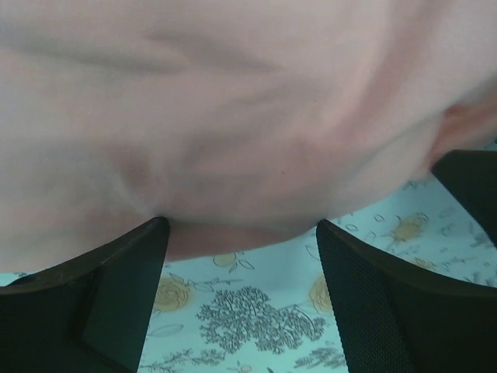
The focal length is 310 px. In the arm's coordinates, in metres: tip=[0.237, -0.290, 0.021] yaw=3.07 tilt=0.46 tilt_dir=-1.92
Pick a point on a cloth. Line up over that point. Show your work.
Cloth: pixel (244, 120)
Spot straight below the gripper: (239, 226)
Gap right in the picture ≈ 0.002 m
Gap up in the picture ≈ 0.052 m
Picture right, in the arm's axes = (cos(yaw), sin(yaw)) = (cos(3.07), sin(3.07)) = (-0.997, 0.072)
Picture up, in the arm's axes = (-sin(yaw), cos(yaw)) = (-0.072, -0.997)
Move = gap right · picture right + gap up · picture up = 0.002 · (-0.997, 0.072) + 0.052 · (-0.072, -0.997) = (-0.006, -0.052) m
New position = tip + move = (0.237, -0.290) + (-0.006, -0.052) = (0.231, -0.342) m
Distance to move = √((-0.006)² + (-0.052)²) = 0.052 m
Lined up already (within 0.02 m)? 0.052 ≥ 0.02, so no
